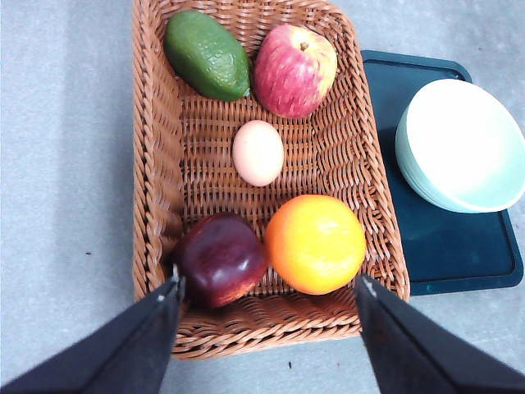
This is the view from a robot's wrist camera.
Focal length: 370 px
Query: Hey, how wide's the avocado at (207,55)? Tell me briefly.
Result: Close to 56 mm.
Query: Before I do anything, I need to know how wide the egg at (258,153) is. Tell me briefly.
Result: My estimate is 43 mm.
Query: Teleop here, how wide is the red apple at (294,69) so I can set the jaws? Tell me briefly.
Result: 69 mm, roughly.
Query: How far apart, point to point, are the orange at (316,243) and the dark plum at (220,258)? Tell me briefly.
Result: 70 mm
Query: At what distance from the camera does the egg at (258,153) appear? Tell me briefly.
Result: 304 mm from the camera.
